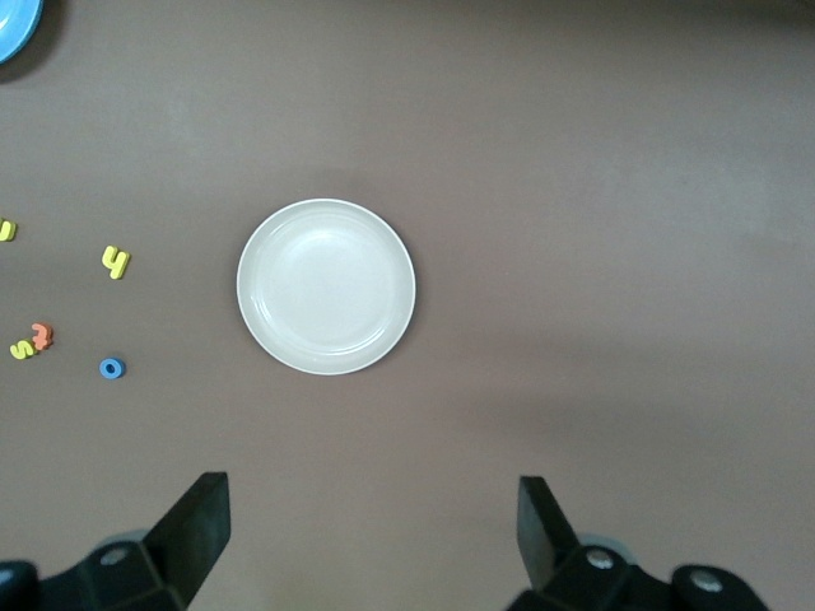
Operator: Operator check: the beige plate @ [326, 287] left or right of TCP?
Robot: Left.
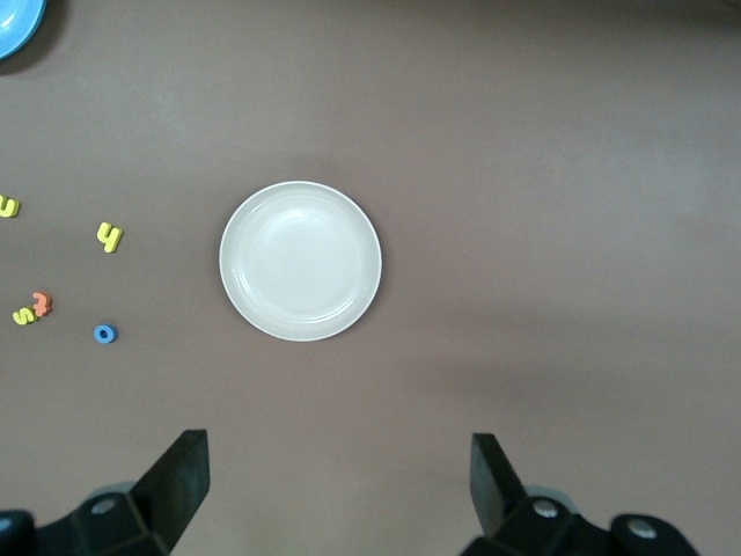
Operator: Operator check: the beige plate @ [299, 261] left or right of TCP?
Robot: Left.
